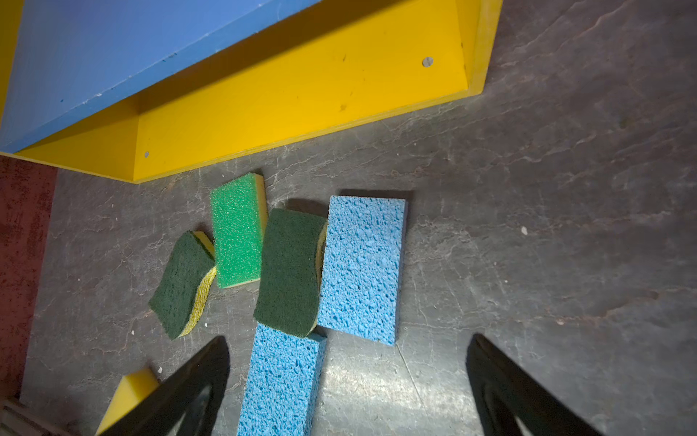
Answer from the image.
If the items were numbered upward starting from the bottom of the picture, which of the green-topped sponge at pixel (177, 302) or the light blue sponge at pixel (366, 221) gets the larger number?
the light blue sponge

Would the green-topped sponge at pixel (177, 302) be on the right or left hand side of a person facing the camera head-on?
right

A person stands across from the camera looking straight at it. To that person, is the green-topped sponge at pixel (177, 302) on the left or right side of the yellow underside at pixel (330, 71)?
right

